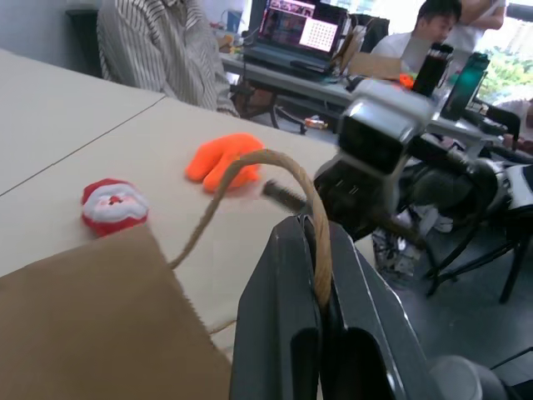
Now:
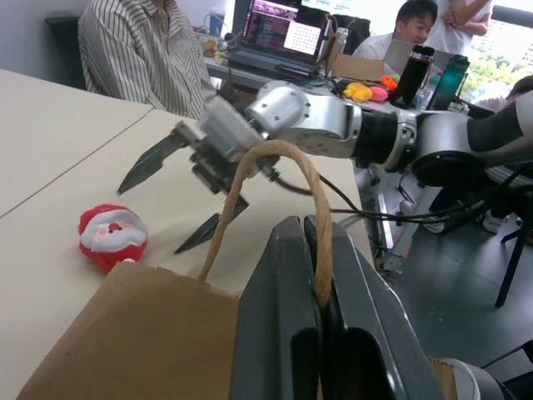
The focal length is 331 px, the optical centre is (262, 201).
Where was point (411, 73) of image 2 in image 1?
[428, 71]
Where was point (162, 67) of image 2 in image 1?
[179, 59]
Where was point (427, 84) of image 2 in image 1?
[445, 83]
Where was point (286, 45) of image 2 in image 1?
[301, 41]
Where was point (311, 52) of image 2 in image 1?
[327, 49]
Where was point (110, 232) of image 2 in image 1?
[110, 203]
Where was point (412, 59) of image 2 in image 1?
[430, 57]
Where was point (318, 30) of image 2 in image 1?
[335, 27]
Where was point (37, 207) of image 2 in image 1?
[44, 181]
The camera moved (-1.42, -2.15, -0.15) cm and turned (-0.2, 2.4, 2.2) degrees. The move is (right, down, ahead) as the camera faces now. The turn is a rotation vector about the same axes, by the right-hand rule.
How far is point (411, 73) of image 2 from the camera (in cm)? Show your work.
Match in image 1: (428, 71)
Lens distortion: small
Without the rotation = (428, 71) rotated by (0.2, -2.4, -2.2) degrees = (406, 66)
Shift in y = 66 - 73 = -7 px, too small to triangulate
Depth: about 110.7 cm
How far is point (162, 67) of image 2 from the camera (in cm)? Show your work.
Match in image 1: (179, 59)
Lens distortion: small
Without the rotation = (179, 59) rotated by (0.2, -2.4, -2.2) degrees = (158, 60)
Shift in y = 60 - 67 = -7 px, too small to triangulate
Depth: about 96.9 cm
